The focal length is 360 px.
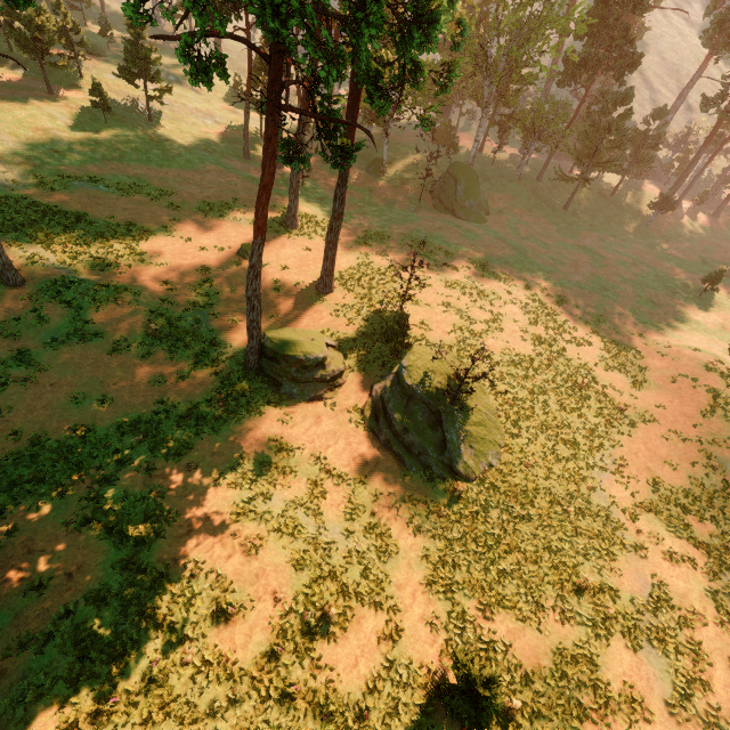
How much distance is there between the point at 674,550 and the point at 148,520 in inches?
907

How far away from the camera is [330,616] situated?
494 inches

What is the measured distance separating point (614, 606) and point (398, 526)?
9.32 m

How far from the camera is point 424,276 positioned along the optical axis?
32.2 meters

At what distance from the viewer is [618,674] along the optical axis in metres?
13.3

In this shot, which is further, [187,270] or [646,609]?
[187,270]

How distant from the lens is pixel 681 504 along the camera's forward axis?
1909cm

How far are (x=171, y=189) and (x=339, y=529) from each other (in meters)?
32.2

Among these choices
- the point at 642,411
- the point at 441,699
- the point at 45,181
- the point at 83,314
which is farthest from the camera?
the point at 45,181

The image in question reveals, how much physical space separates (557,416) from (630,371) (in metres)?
9.84

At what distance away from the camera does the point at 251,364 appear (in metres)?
20.7

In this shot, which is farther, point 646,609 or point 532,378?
point 532,378

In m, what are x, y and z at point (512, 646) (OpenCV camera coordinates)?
(5.45, 10.38, 13.48)

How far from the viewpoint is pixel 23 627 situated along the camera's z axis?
10648 mm

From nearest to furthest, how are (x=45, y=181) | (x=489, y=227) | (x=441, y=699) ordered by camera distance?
(x=441, y=699), (x=45, y=181), (x=489, y=227)

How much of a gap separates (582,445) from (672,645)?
9548 millimetres

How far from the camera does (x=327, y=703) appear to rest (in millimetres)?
10992

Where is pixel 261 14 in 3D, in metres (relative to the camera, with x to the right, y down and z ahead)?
(-2.53, -8.60, 8.95)

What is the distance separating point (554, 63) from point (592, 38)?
18.0 m

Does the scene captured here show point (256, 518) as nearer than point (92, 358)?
Yes

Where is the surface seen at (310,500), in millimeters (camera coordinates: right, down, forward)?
(-2372, 5916, 15977)

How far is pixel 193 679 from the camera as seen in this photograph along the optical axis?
10.6m

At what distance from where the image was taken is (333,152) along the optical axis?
16.0 meters
